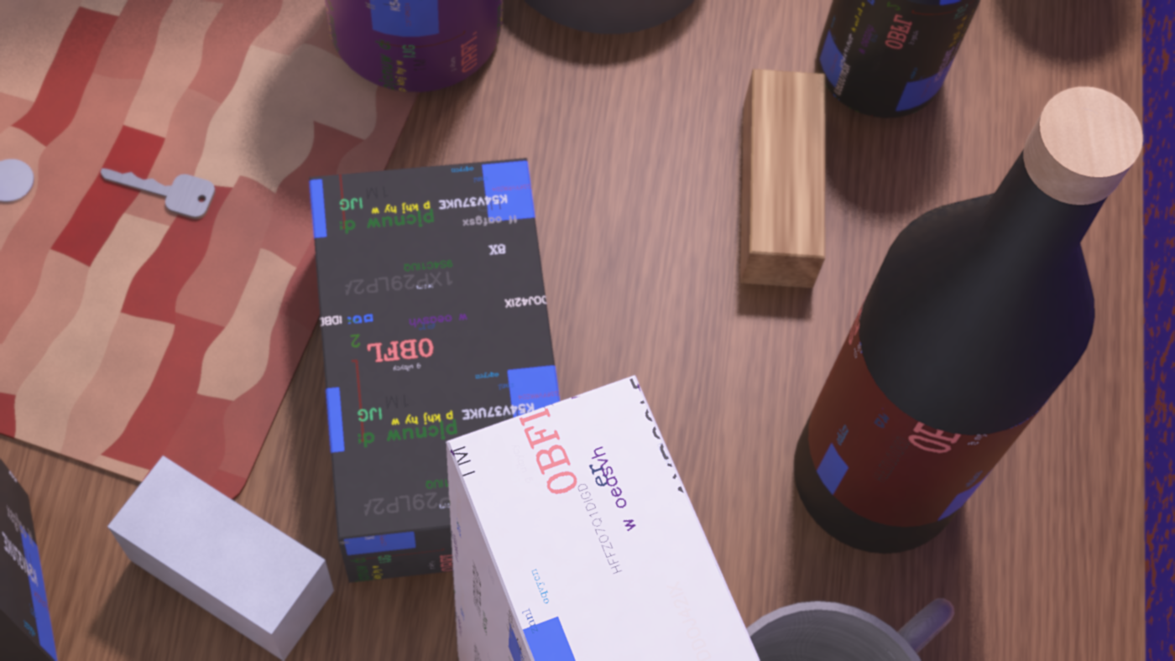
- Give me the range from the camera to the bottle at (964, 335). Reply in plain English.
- I'd estimate 58.6 cm.
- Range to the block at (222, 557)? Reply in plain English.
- Depth: 70.4 cm.
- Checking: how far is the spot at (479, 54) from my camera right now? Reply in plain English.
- Looks like 83.7 cm.
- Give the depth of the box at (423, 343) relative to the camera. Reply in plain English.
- 72.6 cm from the camera.
